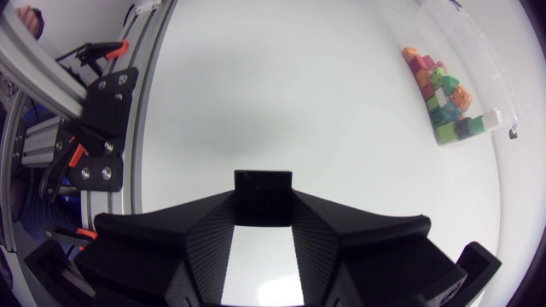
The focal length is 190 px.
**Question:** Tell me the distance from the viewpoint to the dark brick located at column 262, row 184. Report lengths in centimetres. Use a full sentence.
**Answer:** Along the camera's viewing axis, the dark brick located at column 262, row 184 is 10.4cm out.

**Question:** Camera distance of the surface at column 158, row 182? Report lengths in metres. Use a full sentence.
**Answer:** From the viewpoint of this photo, the surface at column 158, row 182 is 0.201m away.

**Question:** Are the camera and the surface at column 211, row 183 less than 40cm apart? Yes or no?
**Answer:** Yes.

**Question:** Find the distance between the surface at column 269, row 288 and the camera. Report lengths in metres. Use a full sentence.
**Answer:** In this image, the depth of the surface at column 269, row 288 is roughly 0.173m.

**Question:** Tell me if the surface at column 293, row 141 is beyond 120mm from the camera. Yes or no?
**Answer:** Yes.

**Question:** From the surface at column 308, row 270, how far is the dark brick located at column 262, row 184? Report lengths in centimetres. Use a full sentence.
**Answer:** The dark brick located at column 262, row 184 lies at a distance from the surface at column 308, row 270 of about 5.2cm.

